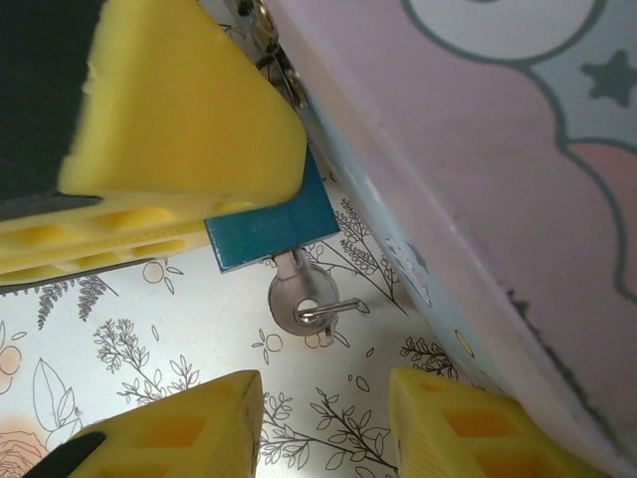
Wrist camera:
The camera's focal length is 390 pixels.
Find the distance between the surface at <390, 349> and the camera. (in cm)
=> Roughly 11.9 centimetres
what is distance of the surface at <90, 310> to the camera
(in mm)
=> Roughly 143 millimetres
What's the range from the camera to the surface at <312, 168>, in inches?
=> Roughly 2.9 inches
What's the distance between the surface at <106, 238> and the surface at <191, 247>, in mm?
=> Roughly 28 millimetres
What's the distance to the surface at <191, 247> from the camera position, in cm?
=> Roughly 9.0 centimetres
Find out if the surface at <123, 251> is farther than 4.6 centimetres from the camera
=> Yes
